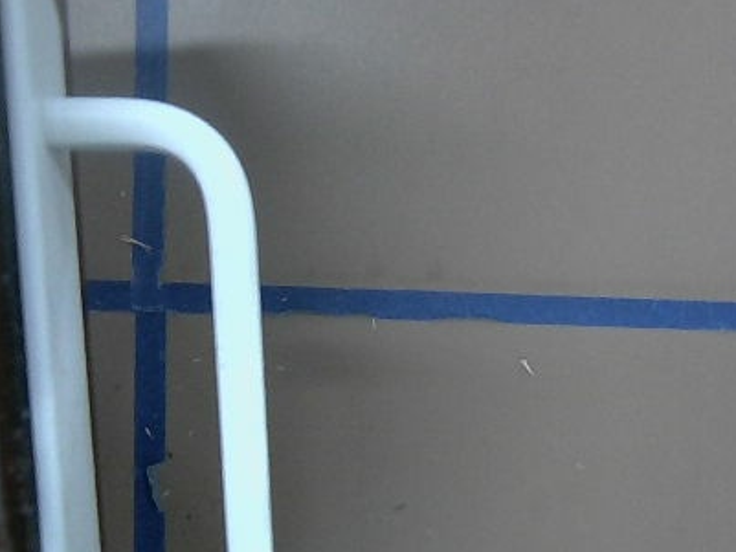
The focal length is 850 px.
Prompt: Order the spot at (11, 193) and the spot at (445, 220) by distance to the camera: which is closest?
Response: spot at (11, 193)

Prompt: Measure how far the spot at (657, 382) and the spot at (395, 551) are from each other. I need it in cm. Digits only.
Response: 10.4

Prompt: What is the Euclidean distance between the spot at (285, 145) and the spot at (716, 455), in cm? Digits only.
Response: 17.7

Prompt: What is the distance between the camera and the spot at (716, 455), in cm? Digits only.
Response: 27.8

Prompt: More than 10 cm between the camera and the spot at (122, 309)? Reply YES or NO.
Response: YES.

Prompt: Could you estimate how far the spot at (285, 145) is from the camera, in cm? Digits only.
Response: 27.5

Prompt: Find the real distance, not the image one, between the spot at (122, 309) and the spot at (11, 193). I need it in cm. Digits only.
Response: 15.8

